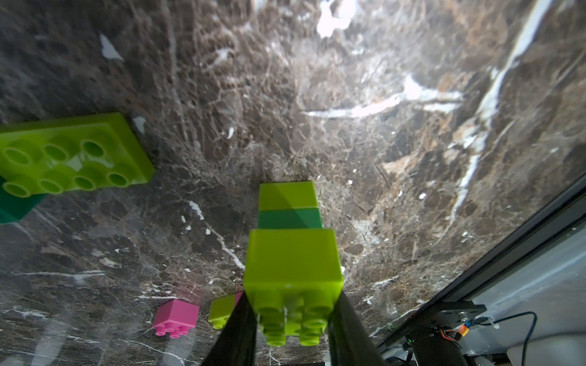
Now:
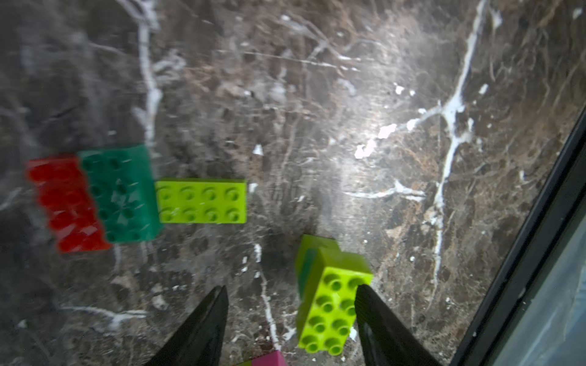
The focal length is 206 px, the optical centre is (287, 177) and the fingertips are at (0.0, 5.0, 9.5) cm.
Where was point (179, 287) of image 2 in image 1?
[121, 249]
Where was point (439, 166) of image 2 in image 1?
[511, 29]
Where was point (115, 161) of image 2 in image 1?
out of view
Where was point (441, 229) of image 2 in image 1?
[479, 152]
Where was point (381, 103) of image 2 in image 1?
out of view
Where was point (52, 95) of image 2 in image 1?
out of view
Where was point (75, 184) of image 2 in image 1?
out of view
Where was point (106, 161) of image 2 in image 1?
out of view
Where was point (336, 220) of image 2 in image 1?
[300, 159]
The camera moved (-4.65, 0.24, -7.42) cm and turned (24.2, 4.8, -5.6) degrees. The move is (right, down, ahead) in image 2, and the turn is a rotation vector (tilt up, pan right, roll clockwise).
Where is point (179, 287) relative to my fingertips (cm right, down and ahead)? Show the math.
Match in image 1: (121, 249)
Lens distortion: small
Without the rotation = (121, 249) rotated by (-24.2, -4.8, 5.6) degrees = (20, 359)
Disparity in x = 20 - 179 = -159 px
Pixels from centre = 20 - 287 = -267 px
Depth = (focal length * move right - pixels from centre * move ahead) / disparity = (206 * (-4.65) - (-267) * (-7.42)) / (-159) = (-957.9 - 1981.14) / (-159) = -2939.04 / (-159) = 18.5 cm
Right of the camera: about -9.7 cm
Down from the camera: about 9.2 cm
From the fingertips = (right, down, depth) - fingertips = (-9.7, 9.2, 18.5) - (0.0, 5.0, 9.5) = (-9.7, 4.2, 9.0) cm
Between the fingers? no
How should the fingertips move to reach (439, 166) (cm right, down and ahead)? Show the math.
Match in image 1: (511, 29)
Lens distortion: small, but non-square pixels can throw off triangulation
Estimated depth: about 17.2 cm
Right of the camera = (x - centre x) * depth / focal length = (439 - 287) * 17.2 / 206 = 12.7 cm
Down from the camera = (y - centre y) * depth / focal length = (166 - 177) * 17.2 / 206 = -0.9 cm
From the fingertips = (right, down, depth) - fingertips = (12.7, -0.9, 17.2) - (0.0, 5.0, 9.5) = (12.7, -5.9, 7.7) cm
Between the fingers? no
